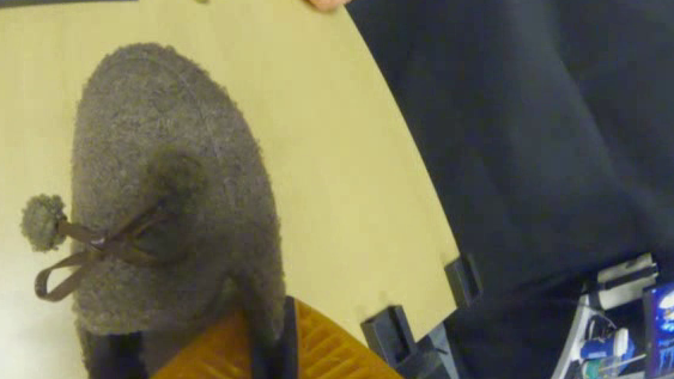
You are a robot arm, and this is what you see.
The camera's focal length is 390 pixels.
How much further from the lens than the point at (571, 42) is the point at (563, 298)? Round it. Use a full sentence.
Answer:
From the camera, the point at (563, 298) is more distant than the point at (571, 42) by 25 cm.
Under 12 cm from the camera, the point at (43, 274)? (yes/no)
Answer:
no
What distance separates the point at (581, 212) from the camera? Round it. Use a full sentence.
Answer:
The point at (581, 212) sits 89 cm from the camera.
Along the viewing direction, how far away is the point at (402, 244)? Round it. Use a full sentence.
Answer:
The camera is separated from the point at (402, 244) by 47 cm.
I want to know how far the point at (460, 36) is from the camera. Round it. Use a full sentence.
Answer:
Looking through the camera, the point at (460, 36) is about 91 cm away.
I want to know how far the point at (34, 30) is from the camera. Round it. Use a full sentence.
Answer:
The point at (34, 30) is at a depth of 27 cm.
